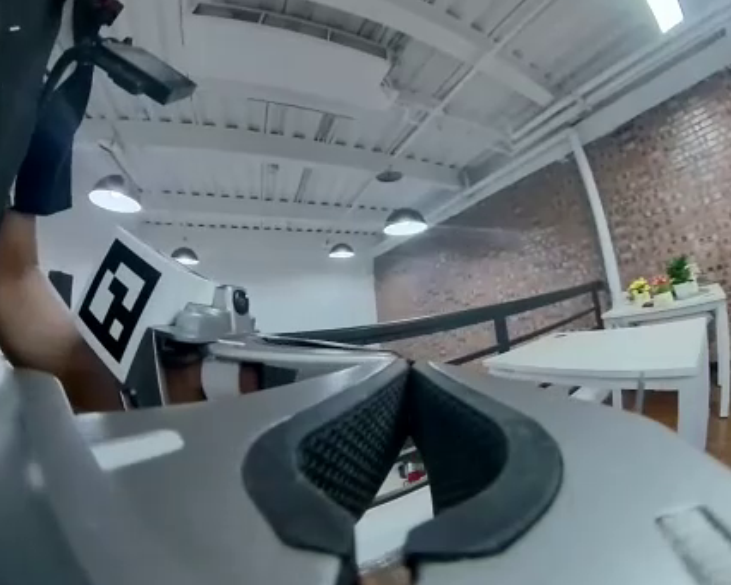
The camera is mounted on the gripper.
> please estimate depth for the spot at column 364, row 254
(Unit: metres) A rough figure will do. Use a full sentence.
The estimated depth of the spot at column 364, row 254 from the camera is 5.1 metres.
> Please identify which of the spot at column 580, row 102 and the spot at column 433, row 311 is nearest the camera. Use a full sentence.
Of the spot at column 580, row 102 and the spot at column 433, row 311, the lower depth value goes to the spot at column 580, row 102.
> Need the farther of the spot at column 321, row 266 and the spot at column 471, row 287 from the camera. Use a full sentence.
Comparing how far the spot at column 321, row 266 and the spot at column 471, row 287 are from the camera, the farther is the spot at column 321, row 266.
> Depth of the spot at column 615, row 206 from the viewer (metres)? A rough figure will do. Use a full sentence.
From the look of it, the spot at column 615, row 206 is 1.4 metres from the camera.
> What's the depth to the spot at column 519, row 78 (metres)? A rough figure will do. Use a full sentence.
Seen from the camera, the spot at column 519, row 78 lies at a depth of 1.2 metres.
